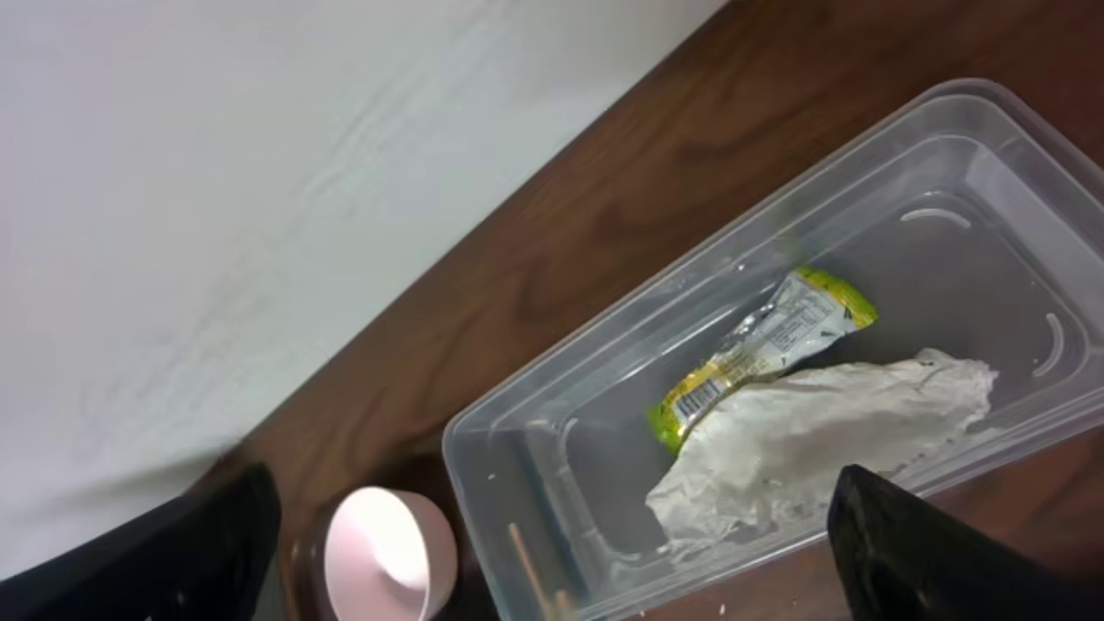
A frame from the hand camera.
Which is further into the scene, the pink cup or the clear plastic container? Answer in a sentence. Between the pink cup and the clear plastic container, the greater distance from the camera belongs to the pink cup.
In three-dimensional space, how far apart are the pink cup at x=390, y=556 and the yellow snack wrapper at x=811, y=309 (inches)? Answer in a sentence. The Euclidean distance from the pink cup at x=390, y=556 to the yellow snack wrapper at x=811, y=309 measures 15.2 inches.
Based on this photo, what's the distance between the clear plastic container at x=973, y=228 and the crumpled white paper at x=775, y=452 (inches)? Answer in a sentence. Taking depth into account, the clear plastic container at x=973, y=228 and the crumpled white paper at x=775, y=452 are 6.1 inches apart.
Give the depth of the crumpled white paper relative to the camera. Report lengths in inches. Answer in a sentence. The z-distance from the camera to the crumpled white paper is 11.7 inches.
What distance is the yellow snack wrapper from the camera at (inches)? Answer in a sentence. In camera coordinates, the yellow snack wrapper has a depth of 11.9 inches.
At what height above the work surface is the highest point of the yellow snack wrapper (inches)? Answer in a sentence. The top of the yellow snack wrapper is 1.5 inches above the work surface.
